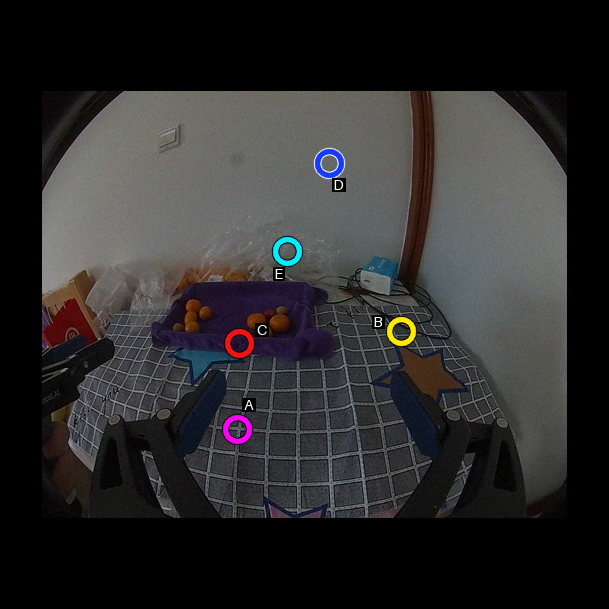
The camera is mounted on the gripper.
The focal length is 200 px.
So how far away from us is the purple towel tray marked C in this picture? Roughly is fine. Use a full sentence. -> The range from the camera to the purple towel tray marked C is 35 cm.
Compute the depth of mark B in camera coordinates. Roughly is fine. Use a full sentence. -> From the lens, mark B is about 42 cm away.
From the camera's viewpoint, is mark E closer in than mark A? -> no
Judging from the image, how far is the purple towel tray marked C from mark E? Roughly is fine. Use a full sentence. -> distance from the purple towel tray marked C to mark E is roughly 31 cm
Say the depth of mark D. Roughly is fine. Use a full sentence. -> Mark D lies at roughly 47 cm from the camera.
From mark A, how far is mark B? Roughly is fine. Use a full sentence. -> The straight-line distance between mark A and mark B is 38 cm.
